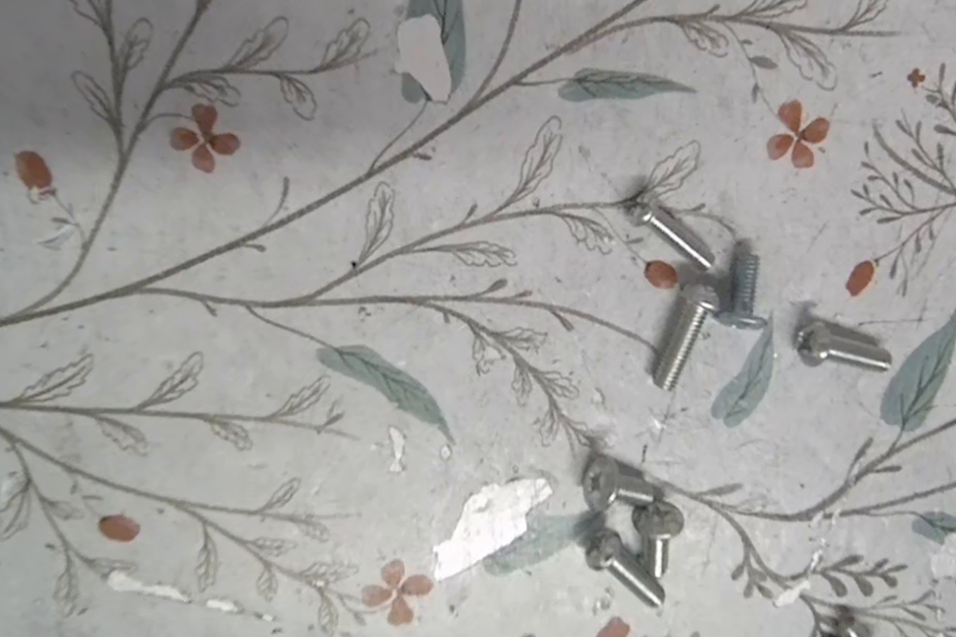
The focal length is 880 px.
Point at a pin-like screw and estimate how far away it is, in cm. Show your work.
Location: (644, 208)
Opposite edges: (632, 200), (719, 267)
Apparent span = √((719 − 632)² + (267 − 200)²) = 110 px
Physical span ≈ 2.5 cm
Distance = focal length × physical span ÷ apparent span = 880 × 2.5 ÷ 110 = 20.0 cm
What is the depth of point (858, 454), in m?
0.212
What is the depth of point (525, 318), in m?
0.193
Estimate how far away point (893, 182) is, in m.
0.200
